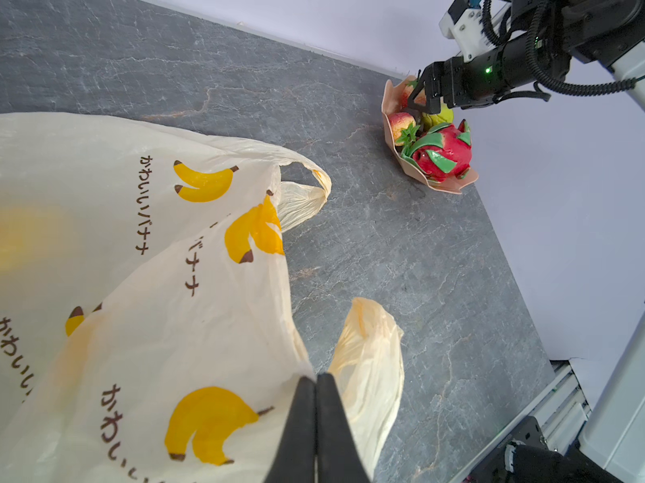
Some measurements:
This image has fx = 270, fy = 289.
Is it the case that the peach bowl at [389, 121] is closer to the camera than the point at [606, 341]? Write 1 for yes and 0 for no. 1
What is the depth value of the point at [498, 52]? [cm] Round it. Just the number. 37
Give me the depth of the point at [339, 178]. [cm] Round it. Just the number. 46
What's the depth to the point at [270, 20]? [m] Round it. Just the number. 0.49
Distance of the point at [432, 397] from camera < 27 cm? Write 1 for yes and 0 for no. 0
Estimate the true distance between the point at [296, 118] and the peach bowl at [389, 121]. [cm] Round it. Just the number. 17
